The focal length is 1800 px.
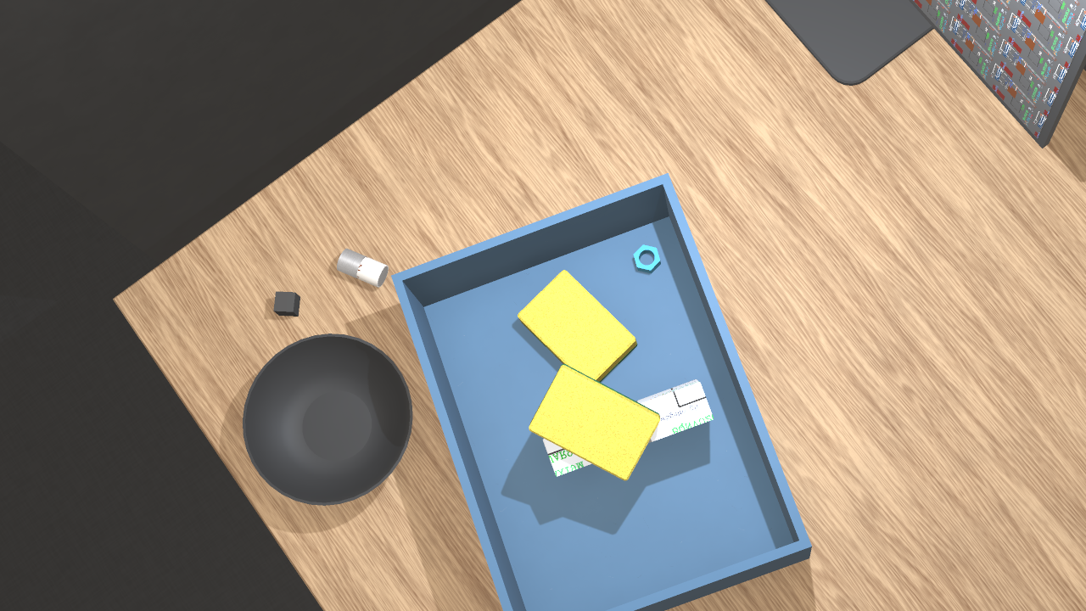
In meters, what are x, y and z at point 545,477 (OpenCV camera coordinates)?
(0.002, 0.180, 1.881)

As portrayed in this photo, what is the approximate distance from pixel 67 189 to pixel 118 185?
0.089 meters

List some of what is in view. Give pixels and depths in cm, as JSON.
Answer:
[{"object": "battery", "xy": [362, 267], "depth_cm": 193.5}, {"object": "nut", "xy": [643, 251], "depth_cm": 191.4}]

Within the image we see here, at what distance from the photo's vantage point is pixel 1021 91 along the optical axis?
1.721m

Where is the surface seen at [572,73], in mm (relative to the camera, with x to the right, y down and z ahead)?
(32, -256, 1985)

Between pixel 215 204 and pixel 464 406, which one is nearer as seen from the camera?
pixel 464 406

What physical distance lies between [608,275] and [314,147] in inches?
32.90

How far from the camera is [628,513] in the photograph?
1862 millimetres

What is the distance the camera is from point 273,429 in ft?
6.284

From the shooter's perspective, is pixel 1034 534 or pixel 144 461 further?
pixel 144 461

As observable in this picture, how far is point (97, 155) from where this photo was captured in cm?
225.3

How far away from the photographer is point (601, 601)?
72.60 inches

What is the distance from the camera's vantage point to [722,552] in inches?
72.46

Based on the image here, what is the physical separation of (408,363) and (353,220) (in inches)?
6.88

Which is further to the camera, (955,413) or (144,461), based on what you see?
(144,461)

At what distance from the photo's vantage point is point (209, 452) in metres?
2.915

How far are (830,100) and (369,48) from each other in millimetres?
778

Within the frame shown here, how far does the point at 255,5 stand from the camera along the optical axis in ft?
7.191
